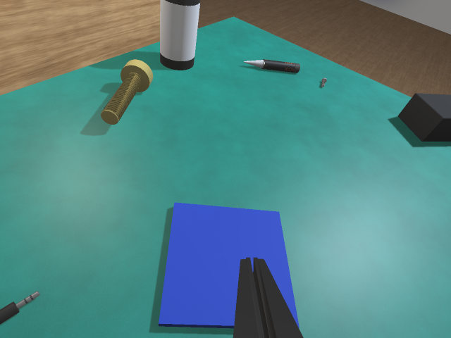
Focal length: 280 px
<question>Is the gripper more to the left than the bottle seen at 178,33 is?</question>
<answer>nope</answer>
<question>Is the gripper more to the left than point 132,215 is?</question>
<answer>nope</answer>
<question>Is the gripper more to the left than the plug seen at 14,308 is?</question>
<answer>nope</answer>
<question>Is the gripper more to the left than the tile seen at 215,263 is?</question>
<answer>nope</answer>
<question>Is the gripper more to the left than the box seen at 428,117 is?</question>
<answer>yep</answer>
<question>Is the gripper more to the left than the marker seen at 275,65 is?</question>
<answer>yep</answer>
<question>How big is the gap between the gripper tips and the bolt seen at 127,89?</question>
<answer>29.7 cm</answer>
